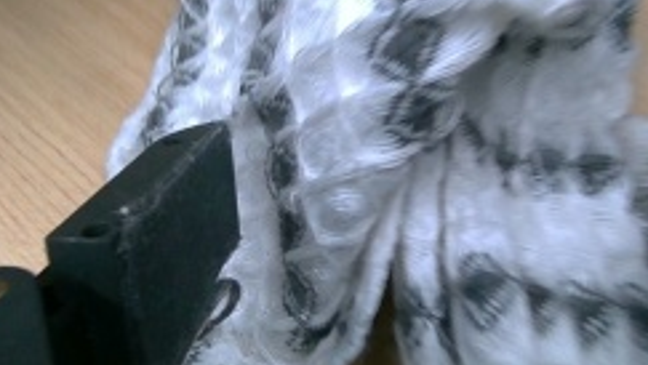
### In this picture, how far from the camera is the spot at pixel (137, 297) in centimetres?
6.9 cm

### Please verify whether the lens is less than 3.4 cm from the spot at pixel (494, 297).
No

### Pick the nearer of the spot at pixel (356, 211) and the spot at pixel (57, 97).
The spot at pixel (356, 211)

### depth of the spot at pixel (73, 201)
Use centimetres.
14.5 cm

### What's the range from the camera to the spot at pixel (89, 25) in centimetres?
17.1 cm

